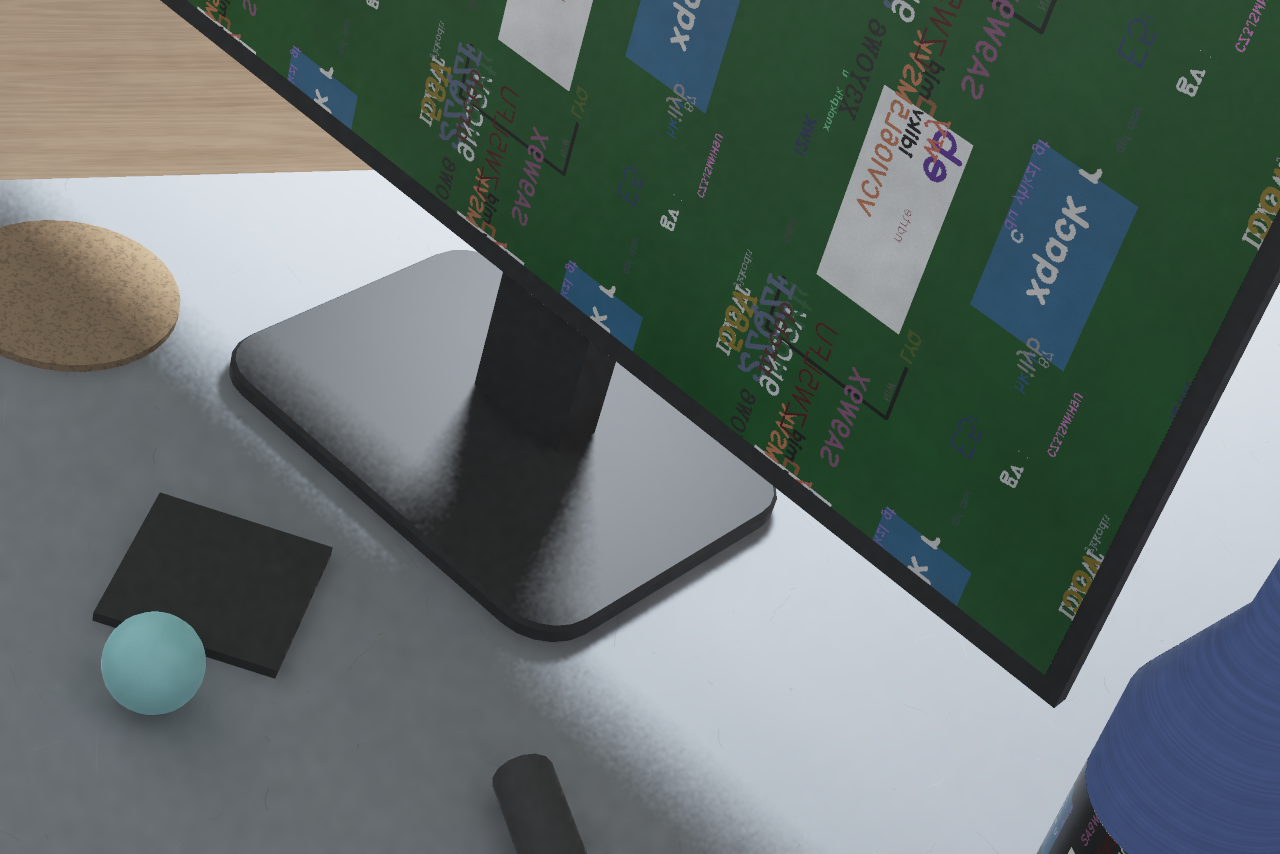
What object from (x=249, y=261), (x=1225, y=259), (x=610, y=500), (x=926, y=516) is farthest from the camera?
(x=249, y=261)

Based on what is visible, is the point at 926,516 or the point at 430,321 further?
the point at 430,321

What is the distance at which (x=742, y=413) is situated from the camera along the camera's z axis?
100.8 centimetres

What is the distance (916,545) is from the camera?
3.178 ft

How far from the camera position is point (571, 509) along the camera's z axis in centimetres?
108.5

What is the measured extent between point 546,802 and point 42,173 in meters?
1.433

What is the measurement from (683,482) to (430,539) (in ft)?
0.428

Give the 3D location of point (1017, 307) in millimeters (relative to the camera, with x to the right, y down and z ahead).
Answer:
(137, -43, 892)

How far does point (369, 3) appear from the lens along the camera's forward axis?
1.071 meters

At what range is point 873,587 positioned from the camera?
1109 mm

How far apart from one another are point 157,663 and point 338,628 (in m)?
0.102

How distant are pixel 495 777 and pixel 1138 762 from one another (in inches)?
10.55

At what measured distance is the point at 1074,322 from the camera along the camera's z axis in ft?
2.877

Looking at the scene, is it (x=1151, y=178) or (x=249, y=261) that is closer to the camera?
(x=1151, y=178)

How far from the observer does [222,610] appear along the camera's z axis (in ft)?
3.272

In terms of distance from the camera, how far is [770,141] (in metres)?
0.943

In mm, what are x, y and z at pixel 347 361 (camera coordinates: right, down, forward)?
(-134, -30, 1125)

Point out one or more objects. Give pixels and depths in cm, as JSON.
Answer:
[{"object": "monitor", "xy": [788, 281], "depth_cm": 96.3}, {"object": "ball", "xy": [153, 663], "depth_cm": 92.8}]
